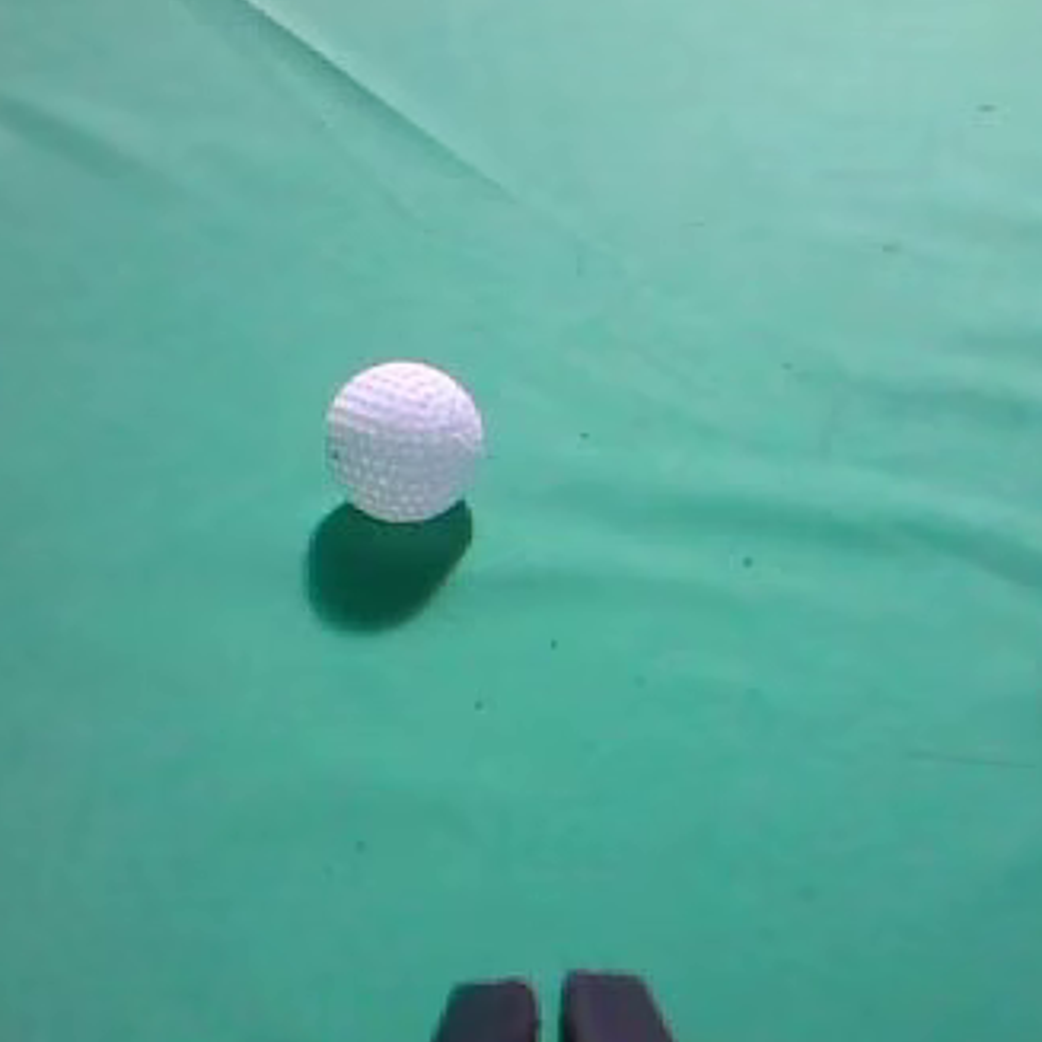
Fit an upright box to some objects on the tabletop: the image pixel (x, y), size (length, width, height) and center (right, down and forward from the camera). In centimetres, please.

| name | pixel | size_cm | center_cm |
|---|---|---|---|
| white golf ball | [406, 441] | [3.6, 2.5, 3.9] | [-2.8, -1.3, 39.2] |

